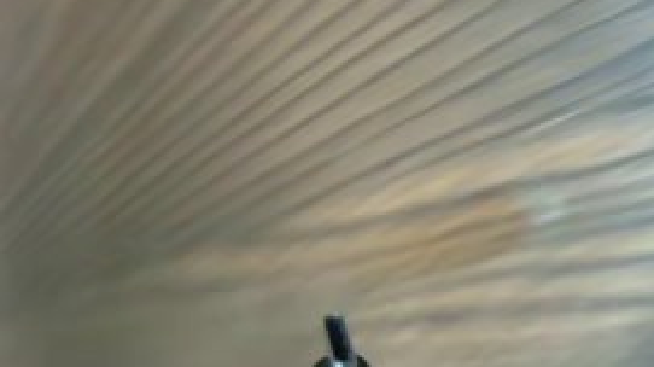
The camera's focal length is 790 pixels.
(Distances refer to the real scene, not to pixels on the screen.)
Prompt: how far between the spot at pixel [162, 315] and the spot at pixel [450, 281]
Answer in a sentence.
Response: distance from the spot at pixel [162, 315] to the spot at pixel [450, 281] is roughly 142 millimetres

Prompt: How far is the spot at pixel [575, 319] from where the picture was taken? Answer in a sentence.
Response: The scene depth at the spot at pixel [575, 319] is 190 millimetres.

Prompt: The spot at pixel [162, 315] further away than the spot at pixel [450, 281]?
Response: Yes.

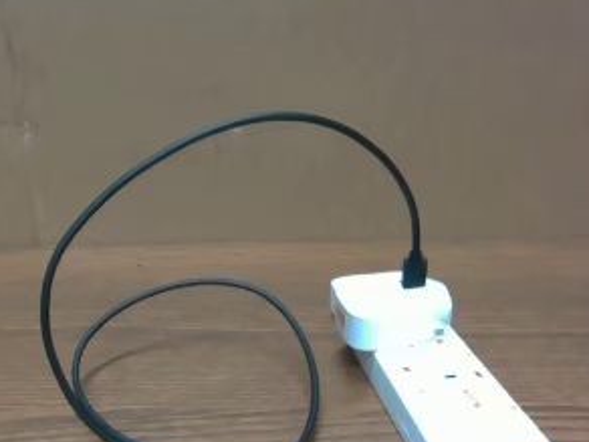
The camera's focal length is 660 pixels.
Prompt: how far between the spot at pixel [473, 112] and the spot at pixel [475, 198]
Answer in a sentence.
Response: distance from the spot at pixel [473, 112] to the spot at pixel [475, 198] is roughly 81 millimetres

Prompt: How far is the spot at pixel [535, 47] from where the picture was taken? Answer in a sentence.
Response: The scene depth at the spot at pixel [535, 47] is 591 millimetres.

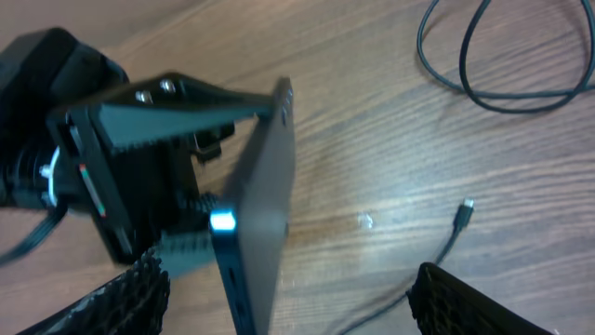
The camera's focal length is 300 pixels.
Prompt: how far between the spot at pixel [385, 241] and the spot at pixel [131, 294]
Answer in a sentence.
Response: distance from the spot at pixel [385, 241] to the spot at pixel [131, 294] is roughly 271 millimetres

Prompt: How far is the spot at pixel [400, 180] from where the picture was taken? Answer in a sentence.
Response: The scene depth at the spot at pixel [400, 180] is 316 millimetres.

